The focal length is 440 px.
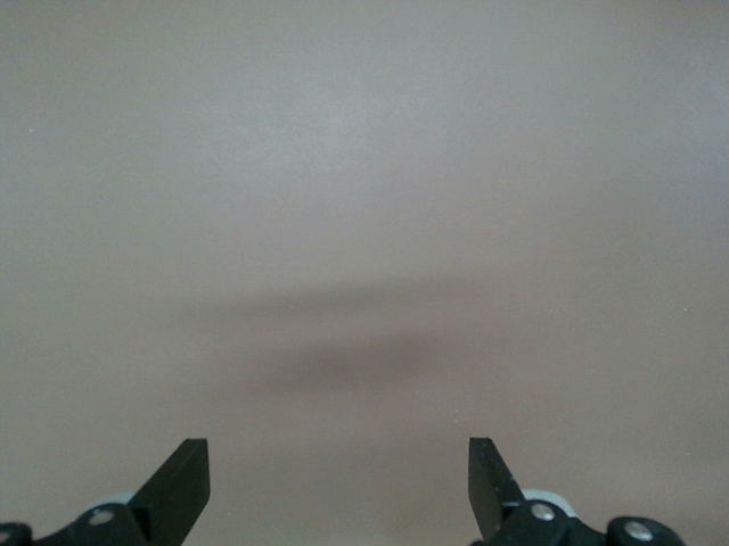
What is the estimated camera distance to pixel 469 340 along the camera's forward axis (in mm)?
583

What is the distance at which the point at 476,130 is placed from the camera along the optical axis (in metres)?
0.532

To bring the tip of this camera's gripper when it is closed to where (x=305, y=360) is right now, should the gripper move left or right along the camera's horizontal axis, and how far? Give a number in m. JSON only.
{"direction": "left", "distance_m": 0.070}

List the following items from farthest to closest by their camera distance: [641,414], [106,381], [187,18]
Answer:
[641,414], [106,381], [187,18]

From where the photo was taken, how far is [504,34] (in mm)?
514

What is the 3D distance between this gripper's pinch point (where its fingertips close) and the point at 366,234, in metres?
0.399

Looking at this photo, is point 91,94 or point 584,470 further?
point 584,470

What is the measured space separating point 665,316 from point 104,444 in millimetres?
769

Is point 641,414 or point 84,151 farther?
point 641,414

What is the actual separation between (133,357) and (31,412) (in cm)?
15.0

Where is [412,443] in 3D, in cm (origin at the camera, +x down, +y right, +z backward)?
(22.7, 6.2, -60.4)

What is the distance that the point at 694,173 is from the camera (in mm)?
563

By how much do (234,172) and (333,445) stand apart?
1.235ft

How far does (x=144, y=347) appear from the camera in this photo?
551 millimetres

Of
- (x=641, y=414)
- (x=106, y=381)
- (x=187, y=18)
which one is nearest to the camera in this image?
(x=187, y=18)

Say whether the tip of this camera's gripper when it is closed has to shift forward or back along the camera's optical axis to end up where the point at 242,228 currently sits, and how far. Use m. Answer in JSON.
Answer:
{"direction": "forward", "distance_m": 0.369}

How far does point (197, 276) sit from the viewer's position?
21.26 inches

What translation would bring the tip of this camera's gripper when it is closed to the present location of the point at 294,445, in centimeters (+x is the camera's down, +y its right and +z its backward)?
(16.3, -8.9, -42.7)

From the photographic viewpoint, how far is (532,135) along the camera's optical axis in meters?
0.539

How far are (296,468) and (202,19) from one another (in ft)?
1.852

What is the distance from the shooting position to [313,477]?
0.603m

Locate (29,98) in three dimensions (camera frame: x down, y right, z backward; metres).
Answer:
(-0.200, -0.378, -0.488)

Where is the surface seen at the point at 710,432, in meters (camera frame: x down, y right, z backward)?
(0.226, 0.498, -0.637)

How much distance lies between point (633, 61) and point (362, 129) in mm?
340

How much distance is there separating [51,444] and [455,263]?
1.867 feet

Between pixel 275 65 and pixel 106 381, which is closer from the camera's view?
pixel 275 65

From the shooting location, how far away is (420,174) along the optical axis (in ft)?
1.762
